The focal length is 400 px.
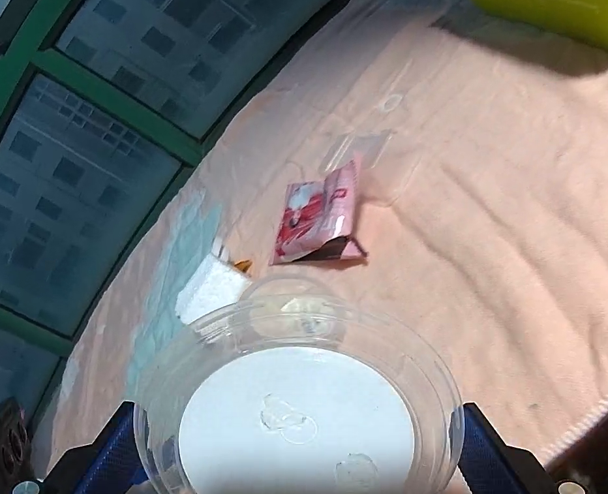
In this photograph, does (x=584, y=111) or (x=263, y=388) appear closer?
(x=263, y=388)

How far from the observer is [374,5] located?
0.548 meters

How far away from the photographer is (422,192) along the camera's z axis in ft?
0.874

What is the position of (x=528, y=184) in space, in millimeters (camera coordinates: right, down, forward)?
(127, -39, 203)

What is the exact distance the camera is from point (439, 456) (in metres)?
0.095

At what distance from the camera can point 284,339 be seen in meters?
0.118

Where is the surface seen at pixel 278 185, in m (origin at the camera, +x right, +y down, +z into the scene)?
(-0.028, -0.069, 0.444)

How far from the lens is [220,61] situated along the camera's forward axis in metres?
0.719

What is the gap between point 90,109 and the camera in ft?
2.212

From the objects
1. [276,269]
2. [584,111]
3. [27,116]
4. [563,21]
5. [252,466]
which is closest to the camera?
[252,466]

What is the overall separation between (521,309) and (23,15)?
2.709 feet

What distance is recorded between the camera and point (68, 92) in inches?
25.16

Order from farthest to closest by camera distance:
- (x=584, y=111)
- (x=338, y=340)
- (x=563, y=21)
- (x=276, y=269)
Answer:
(x=276, y=269)
(x=563, y=21)
(x=584, y=111)
(x=338, y=340)

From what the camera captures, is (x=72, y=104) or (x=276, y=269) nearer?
(x=276, y=269)

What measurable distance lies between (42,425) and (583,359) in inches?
46.57

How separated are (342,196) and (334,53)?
1.227ft

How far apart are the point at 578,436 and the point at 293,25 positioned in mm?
804

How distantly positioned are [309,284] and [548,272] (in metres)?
0.181

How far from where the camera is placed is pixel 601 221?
15.7cm

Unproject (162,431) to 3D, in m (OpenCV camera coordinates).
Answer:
(-0.039, 0.050, 0.098)

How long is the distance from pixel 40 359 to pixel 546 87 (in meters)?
1.181

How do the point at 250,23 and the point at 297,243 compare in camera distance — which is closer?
the point at 297,243

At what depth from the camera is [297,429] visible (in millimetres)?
100
